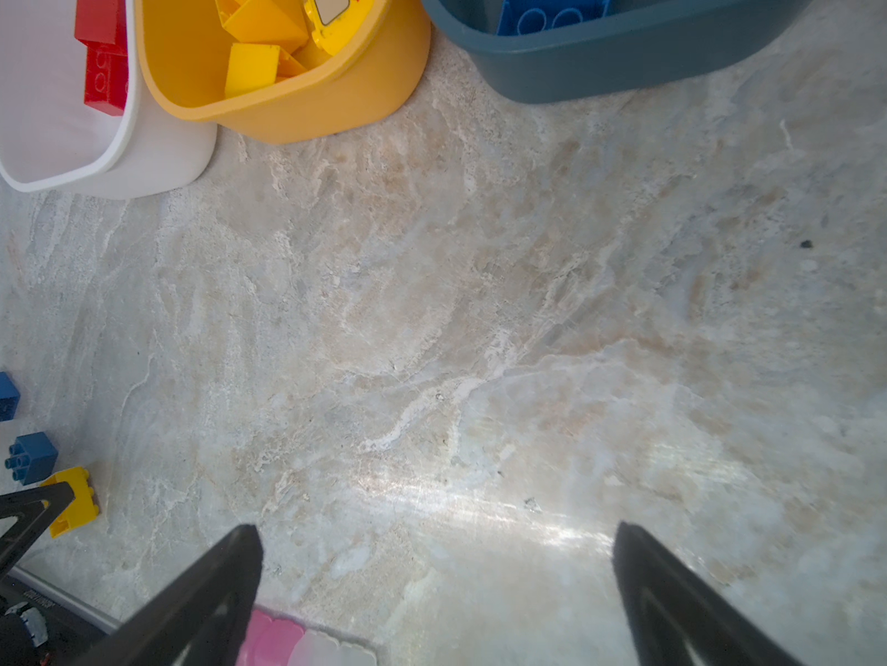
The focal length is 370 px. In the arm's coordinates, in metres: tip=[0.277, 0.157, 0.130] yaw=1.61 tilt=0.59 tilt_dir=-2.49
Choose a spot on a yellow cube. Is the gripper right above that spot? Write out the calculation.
Yellow cube: pixel (260, 63)
Where the gripper would land: (512, 432)
Offset right in the image ≈ -0.135 m
Offset up in the image ≈ 0.197 m
Image right, in the arm's axes = (cos(yaw), sin(yaw)) = (cos(1.61), sin(1.61)) = (-0.039, 0.999)
Image up, in the arm's axes = (-sin(yaw), cos(yaw)) = (-0.999, -0.039)
Move = offset right × image right + offset up × image up = -0.135 × (-0.039, 0.999) + 0.197 × (-0.999, -0.039) = (-0.192, -0.143) m
New position = tip + move = (0.277, 0.157) + (-0.192, -0.143) = (0.085, 0.014) m
Length of the move = √((-0.192)² + (-0.143)²) = 0.239 m
Lined up (within 0.02 m)? 0.239 ≥ 0.02, so no
